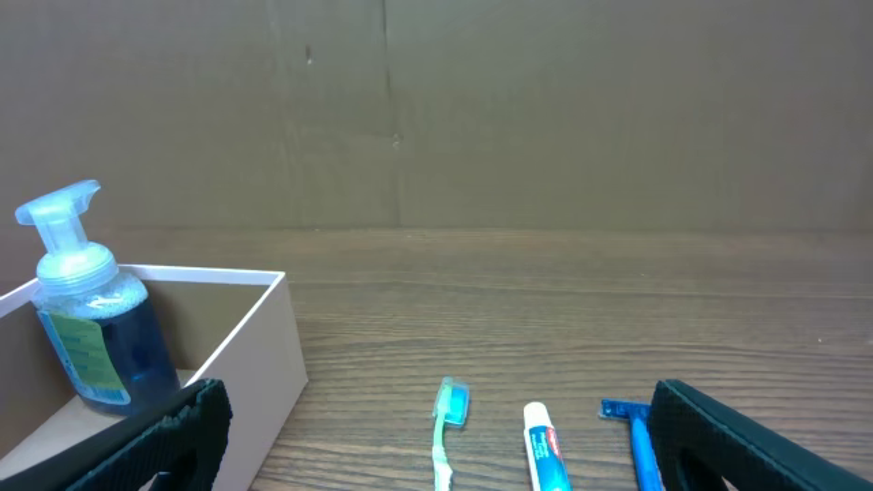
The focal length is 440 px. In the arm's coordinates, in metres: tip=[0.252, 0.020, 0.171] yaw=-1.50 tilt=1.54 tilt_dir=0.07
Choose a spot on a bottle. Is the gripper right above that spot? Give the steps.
Bottle: at (96, 311)
Where the gripper would land: below the picture
Gap right in the picture ≈ -0.229 m
Gap up in the picture ≈ 0.172 m
Picture right, in the arm's axes = (cos(yaw), sin(yaw)) = (cos(-1.50), sin(-1.50)) = (0.071, -0.997)
Picture up, in the arm's axes = (-sin(yaw), cos(yaw)) = (0.997, 0.071)
Move = gap right × picture right + gap up × picture up = -0.229 × (0.071, -0.997) + 0.172 × (0.997, 0.071) = (0.155, 0.241) m
New position = tip + move = (0.252, 0.020) + (0.155, 0.241) = (0.407, 0.261) m
Length of the move = √(0.155² + 0.241²) = 0.287 m
Lined up (within 0.02 m)? 0.287 ≥ 0.02, so no
